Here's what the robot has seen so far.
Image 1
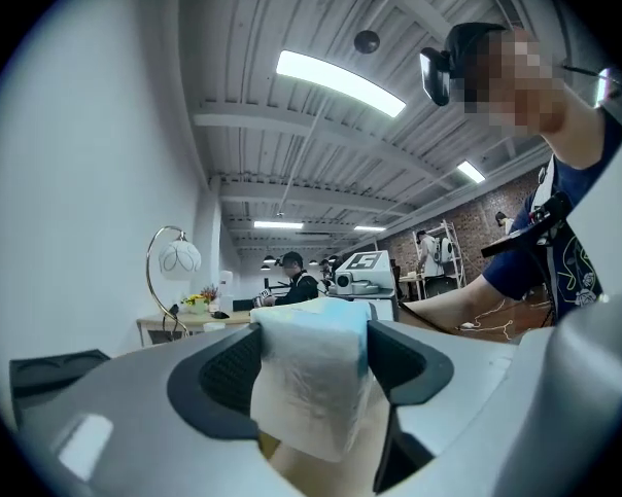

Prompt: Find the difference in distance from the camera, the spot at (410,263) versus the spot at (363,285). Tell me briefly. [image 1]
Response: Something like 4.06 meters.

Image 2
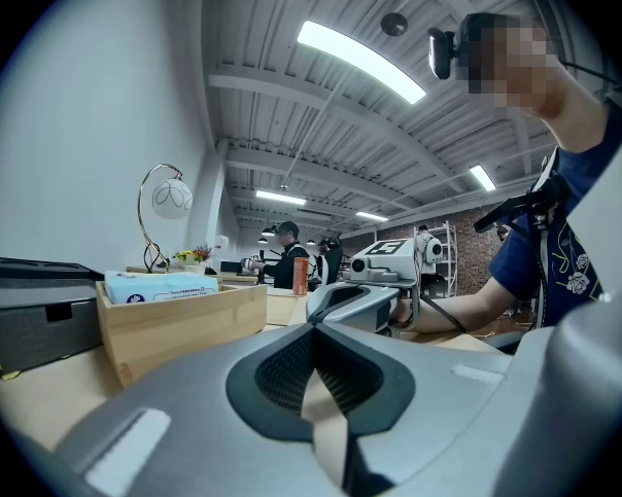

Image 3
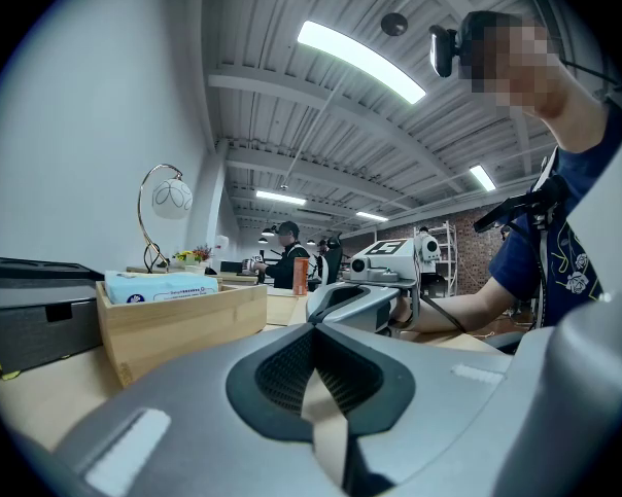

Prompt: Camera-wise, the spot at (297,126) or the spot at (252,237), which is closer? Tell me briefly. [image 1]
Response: the spot at (297,126)

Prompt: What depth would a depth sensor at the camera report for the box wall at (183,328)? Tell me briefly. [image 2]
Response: About 0.11 meters.

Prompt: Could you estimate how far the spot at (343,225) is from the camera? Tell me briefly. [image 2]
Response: I'd estimate 4.80 meters.

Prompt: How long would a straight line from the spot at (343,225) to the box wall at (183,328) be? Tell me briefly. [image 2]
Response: Roughly 4.90 meters.

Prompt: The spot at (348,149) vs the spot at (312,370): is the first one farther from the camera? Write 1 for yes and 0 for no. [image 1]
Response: 1

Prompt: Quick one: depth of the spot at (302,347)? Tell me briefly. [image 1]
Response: Somewhere near 0.07 meters.

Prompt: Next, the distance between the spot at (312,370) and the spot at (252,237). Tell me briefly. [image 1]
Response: Roughly 4.83 meters in a straight line.

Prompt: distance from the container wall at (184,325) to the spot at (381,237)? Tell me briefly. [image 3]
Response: I get 5.38 meters.

